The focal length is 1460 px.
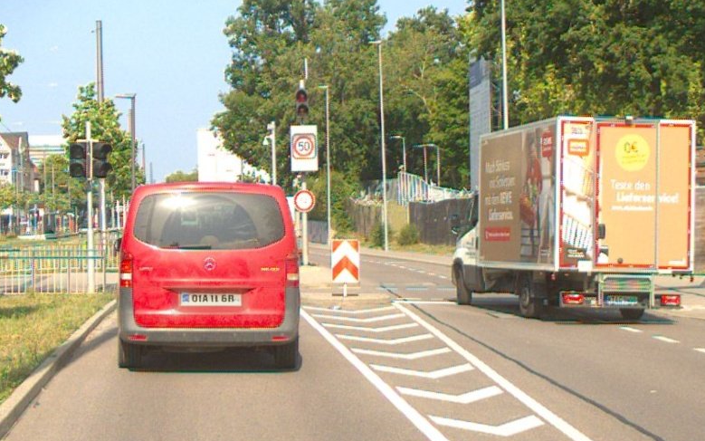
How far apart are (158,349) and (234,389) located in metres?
1.94

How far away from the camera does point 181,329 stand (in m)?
14.0

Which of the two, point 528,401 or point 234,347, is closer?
point 528,401

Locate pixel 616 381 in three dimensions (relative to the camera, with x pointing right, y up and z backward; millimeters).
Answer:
(2458, -1435, -13963)

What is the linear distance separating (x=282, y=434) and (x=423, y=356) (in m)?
6.00

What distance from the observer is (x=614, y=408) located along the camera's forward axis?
39.4 ft

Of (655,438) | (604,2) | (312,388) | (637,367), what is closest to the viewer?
(655,438)

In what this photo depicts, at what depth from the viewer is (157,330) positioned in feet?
45.8

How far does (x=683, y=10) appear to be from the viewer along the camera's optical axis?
54994mm

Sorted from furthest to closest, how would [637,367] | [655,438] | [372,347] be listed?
[372,347], [637,367], [655,438]

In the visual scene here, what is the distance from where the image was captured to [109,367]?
590 inches

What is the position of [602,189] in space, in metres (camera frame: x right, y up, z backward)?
(3.76, 0.44, -22.53)

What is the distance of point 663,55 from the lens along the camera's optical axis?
55584mm

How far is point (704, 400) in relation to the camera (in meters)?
12.5

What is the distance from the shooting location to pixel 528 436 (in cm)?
1038

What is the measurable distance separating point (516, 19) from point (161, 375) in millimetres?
47015

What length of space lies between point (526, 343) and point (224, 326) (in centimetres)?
524

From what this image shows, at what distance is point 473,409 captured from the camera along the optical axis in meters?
11.8

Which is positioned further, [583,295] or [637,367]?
[583,295]

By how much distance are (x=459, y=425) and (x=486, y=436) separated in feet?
1.99

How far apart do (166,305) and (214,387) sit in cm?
113

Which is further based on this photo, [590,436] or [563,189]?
[563,189]

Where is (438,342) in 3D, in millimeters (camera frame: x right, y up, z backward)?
(1042, -1436, -18189)
